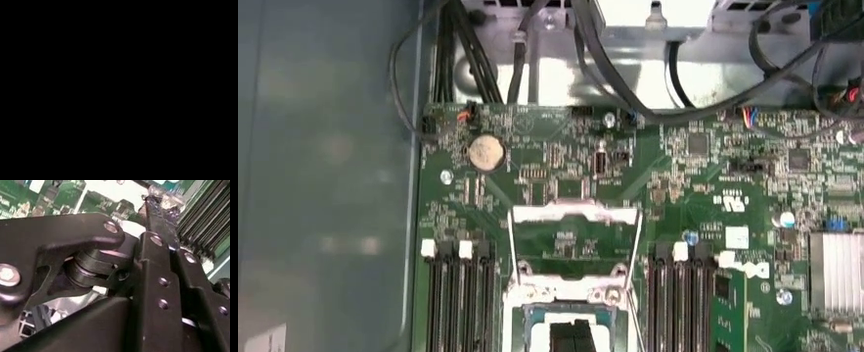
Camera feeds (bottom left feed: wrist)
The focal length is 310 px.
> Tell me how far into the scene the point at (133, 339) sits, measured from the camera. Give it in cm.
7.1
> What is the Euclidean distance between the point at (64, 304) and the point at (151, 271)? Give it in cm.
21.6
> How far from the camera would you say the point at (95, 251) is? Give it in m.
0.110
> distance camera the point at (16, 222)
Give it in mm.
91
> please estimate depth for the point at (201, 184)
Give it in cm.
20.4
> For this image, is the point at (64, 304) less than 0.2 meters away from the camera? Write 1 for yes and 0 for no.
0
